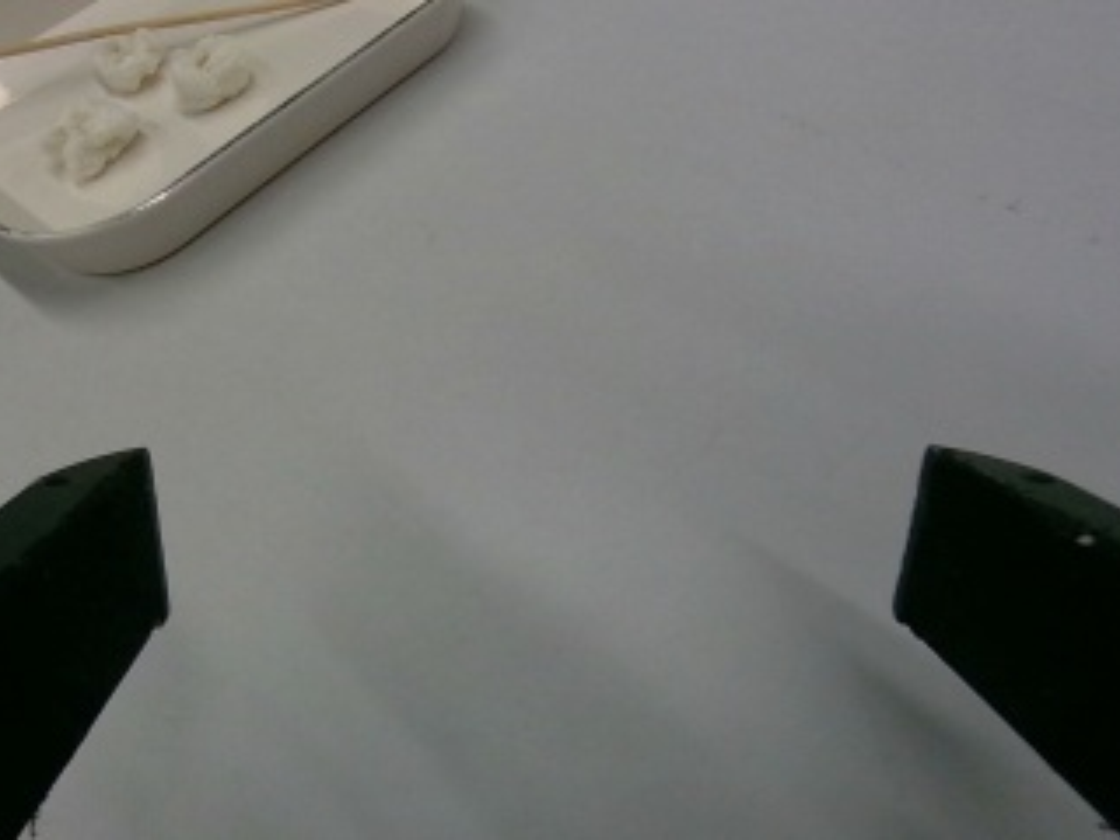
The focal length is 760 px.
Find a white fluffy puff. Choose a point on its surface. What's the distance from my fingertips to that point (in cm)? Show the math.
Where the fingertips would meet: at (517, 463), depth ≈ 11.2 cm
White fluffy puff: at (208, 64), depth ≈ 21.0 cm
Forward = object depth - fingertip depth = 21.0 - 11.2 = 9.8 cm
Right of the fingertips ≈ -7.8 cm
Down from the fingertips ≈ -10.5 cm
Distance = √(forward² + right² + down²) = √(9.8² + (-7.8)² + (-10.5)²) = 16.3 cm
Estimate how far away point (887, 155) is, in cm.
16.3
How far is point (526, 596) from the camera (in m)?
0.12
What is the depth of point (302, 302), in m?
0.16
